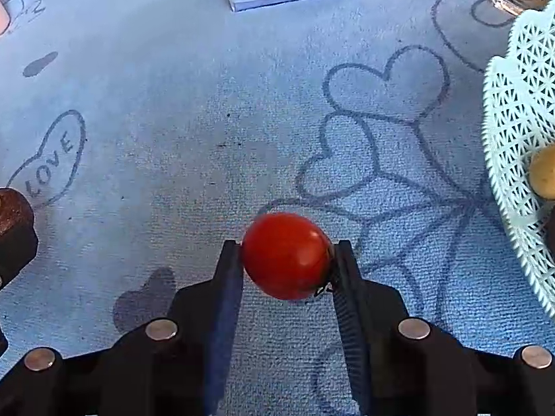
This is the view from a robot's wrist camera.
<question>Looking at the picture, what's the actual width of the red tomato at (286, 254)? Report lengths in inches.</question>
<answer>roughly 1.0 inches</answer>
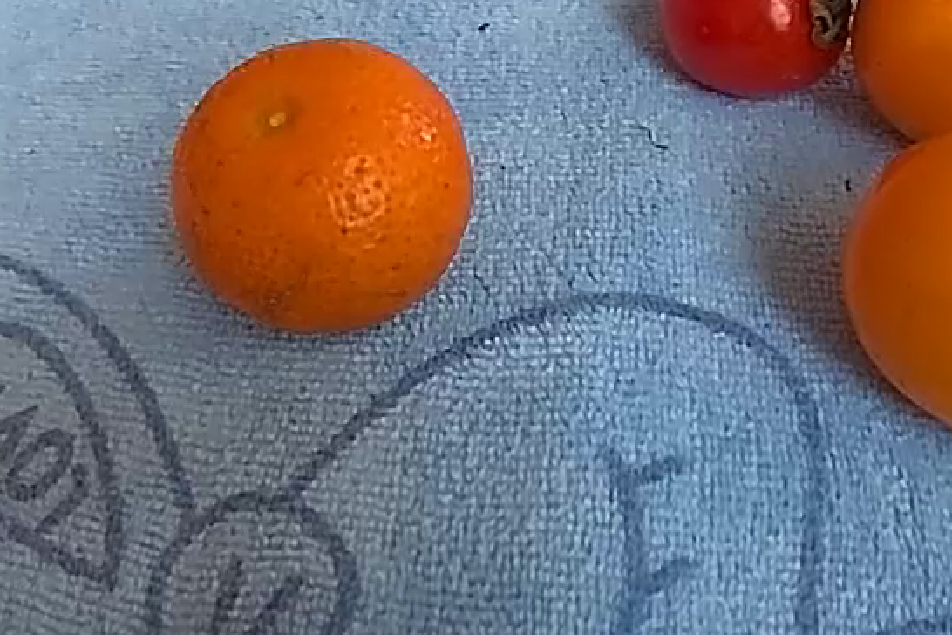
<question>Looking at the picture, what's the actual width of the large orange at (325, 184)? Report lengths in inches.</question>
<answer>roughly 1.5 inches</answer>
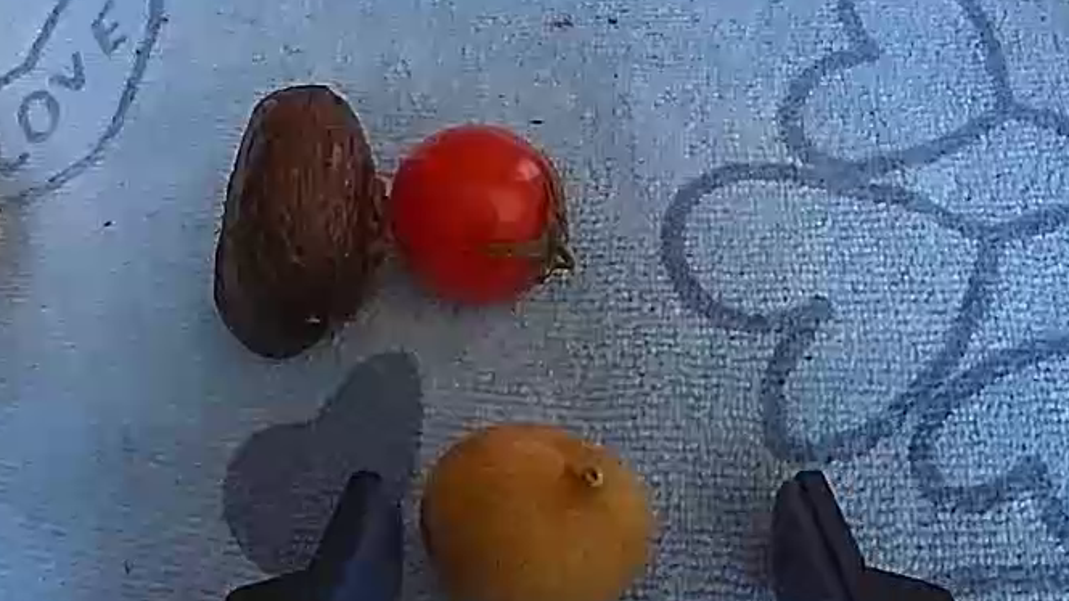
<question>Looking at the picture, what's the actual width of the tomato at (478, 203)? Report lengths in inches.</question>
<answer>roughly 1.0 inches</answer>
